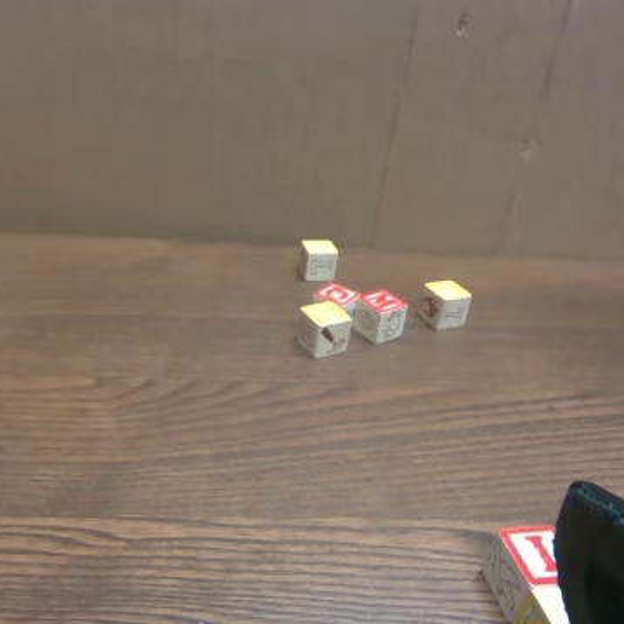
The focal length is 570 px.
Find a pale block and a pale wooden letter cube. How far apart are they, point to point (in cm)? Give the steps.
Pale block: pixel (380, 305), depth ≈ 45.1 cm
Pale wooden letter cube: pixel (326, 321), depth ≈ 42.5 cm
Offset across the image ≈ 4.8 cm
Depth offset = 45.1 - 42.5 = 2.6 cm
Distance = sqrt(offset across the image^2 + depth offset^2) = sqrt(4.8^2 + 2.6^2) = 5.5 cm
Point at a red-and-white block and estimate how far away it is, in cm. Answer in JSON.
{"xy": [519, 571], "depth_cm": 24.9}
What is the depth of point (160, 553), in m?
0.28
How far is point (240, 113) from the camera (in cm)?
56.2
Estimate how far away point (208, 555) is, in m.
0.28
